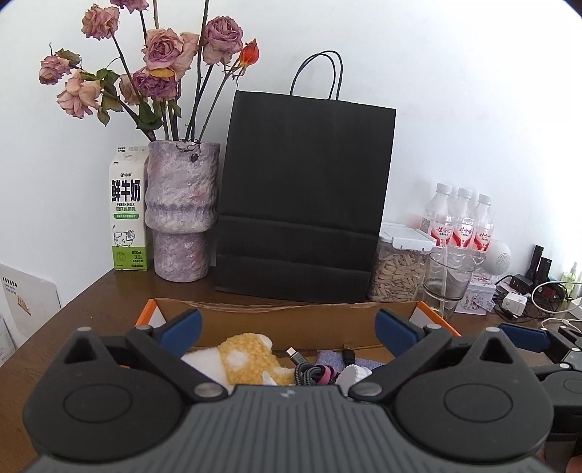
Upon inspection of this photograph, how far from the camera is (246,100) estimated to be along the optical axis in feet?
1.231

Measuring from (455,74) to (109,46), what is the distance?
794mm

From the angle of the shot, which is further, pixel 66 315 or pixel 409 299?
pixel 409 299

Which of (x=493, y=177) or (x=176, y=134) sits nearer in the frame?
(x=176, y=134)

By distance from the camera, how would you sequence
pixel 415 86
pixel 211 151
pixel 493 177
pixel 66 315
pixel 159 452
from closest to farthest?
1. pixel 159 452
2. pixel 66 315
3. pixel 211 151
4. pixel 415 86
5. pixel 493 177

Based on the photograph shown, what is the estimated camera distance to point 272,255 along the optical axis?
1.426 feet

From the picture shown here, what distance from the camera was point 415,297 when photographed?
453 millimetres

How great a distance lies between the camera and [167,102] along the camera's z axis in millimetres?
325

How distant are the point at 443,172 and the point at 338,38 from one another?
352 mm

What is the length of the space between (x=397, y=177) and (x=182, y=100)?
453 mm

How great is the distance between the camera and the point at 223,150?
0.476m

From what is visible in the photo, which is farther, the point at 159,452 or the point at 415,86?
the point at 415,86

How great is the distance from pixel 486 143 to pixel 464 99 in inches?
4.47

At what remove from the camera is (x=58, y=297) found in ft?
1.999

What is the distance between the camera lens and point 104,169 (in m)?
0.496

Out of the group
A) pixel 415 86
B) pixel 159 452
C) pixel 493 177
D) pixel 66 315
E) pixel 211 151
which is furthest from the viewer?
pixel 493 177

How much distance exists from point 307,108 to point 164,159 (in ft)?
0.770

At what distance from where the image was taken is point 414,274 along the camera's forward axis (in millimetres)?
444

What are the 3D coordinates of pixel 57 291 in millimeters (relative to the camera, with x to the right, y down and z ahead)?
(-715, 146, 601)

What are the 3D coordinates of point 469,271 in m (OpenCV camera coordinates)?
(0.283, 0.043, 0.357)

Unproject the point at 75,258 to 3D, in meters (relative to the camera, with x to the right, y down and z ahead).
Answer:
(-0.574, 0.039, 0.565)

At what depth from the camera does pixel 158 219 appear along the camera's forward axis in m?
0.402

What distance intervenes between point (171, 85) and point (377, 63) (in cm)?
39.0
